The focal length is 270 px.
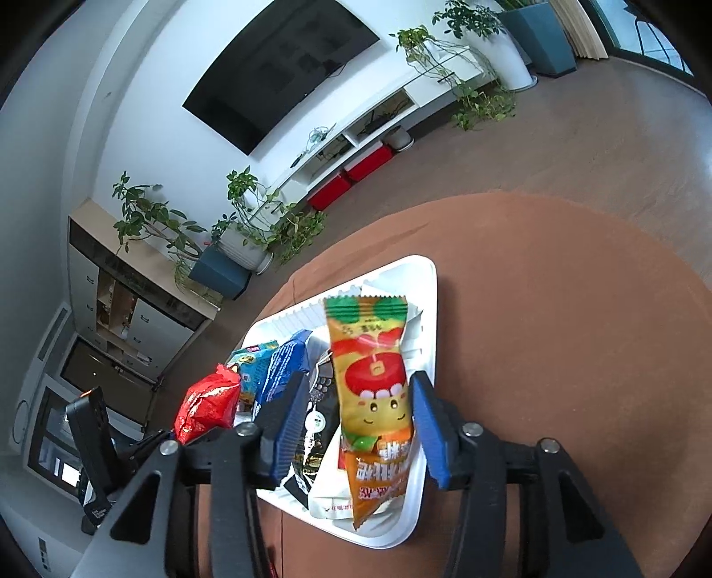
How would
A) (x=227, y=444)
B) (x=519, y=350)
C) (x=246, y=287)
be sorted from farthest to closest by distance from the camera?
1. (x=246, y=287)
2. (x=519, y=350)
3. (x=227, y=444)

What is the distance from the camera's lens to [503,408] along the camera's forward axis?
5.13 inches

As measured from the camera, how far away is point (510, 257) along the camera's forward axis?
6.99 inches

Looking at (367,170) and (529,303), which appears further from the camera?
(367,170)

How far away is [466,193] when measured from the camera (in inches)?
41.32

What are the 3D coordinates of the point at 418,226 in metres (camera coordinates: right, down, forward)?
(0.065, -0.088, 0.276)

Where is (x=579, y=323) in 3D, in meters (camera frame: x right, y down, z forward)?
(0.129, 0.008, 0.120)

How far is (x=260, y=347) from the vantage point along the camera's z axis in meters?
0.29

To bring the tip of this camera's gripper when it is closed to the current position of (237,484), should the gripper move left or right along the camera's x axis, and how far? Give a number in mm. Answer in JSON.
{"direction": "left", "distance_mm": 31}

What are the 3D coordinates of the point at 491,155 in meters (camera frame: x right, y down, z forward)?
(0.650, -0.741, 1.051)

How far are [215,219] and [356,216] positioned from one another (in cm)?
155.1

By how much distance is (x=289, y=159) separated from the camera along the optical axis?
6.442 feet

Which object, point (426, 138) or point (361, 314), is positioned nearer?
point (361, 314)

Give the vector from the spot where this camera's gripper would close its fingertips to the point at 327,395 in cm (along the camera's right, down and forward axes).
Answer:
(-2.2, 2.5, 5.7)

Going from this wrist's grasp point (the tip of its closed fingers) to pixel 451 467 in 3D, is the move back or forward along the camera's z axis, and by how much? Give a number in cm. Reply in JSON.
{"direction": "back", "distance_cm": 6.4}

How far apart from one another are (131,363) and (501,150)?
19.349 feet

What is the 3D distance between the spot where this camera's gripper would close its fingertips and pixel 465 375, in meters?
0.07

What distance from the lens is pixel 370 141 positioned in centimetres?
161.4

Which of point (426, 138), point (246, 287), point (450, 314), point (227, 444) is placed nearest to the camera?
point (227, 444)

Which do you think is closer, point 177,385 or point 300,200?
point 300,200

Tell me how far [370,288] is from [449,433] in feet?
0.52

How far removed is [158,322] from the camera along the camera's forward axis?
3003mm

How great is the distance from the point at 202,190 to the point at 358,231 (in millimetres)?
2446

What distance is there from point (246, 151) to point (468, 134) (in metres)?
1.69

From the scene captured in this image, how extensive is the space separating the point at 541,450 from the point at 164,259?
3.44 metres

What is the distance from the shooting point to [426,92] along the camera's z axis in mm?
1277

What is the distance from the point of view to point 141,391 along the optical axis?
3831 millimetres
